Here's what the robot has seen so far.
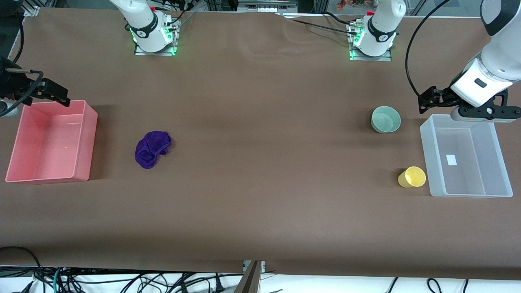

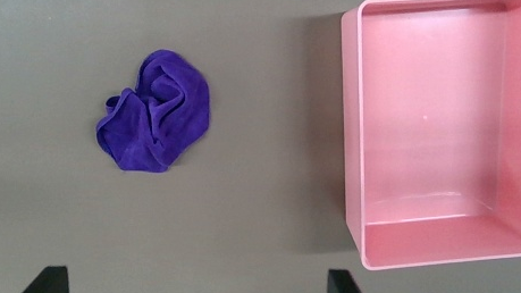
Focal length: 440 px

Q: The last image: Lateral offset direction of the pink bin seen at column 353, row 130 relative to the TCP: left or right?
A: right
